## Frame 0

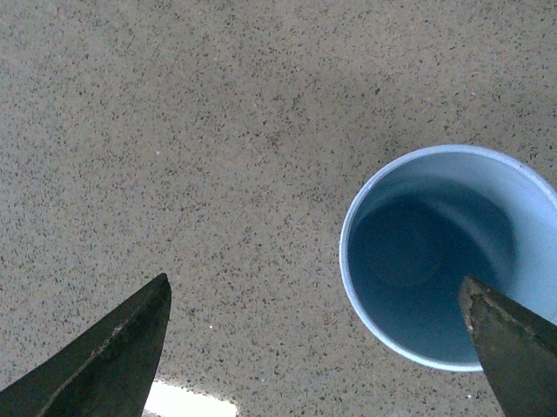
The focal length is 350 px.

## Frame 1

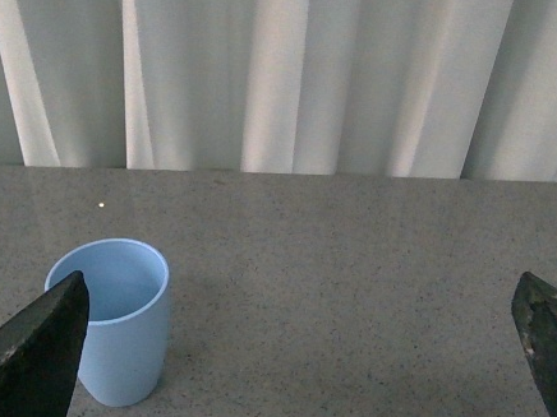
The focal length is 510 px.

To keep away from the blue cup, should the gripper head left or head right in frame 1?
right
